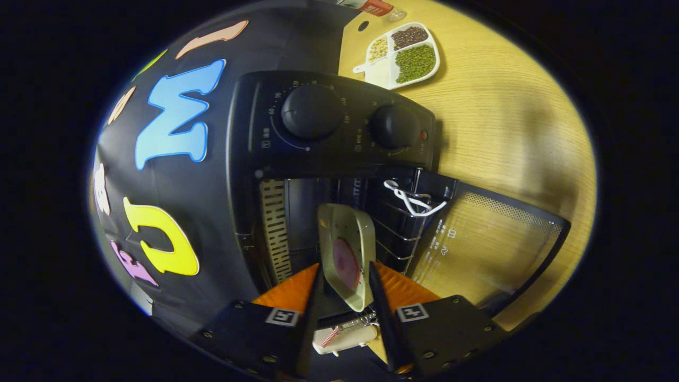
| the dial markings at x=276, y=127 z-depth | 86 millimetres |
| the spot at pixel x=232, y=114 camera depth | 73 millimetres |
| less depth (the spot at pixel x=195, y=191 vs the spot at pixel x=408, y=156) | The spot at pixel x=408, y=156 |
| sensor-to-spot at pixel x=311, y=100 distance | 80 millimetres |
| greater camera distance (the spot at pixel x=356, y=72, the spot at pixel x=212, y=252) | The spot at pixel x=212, y=252 |
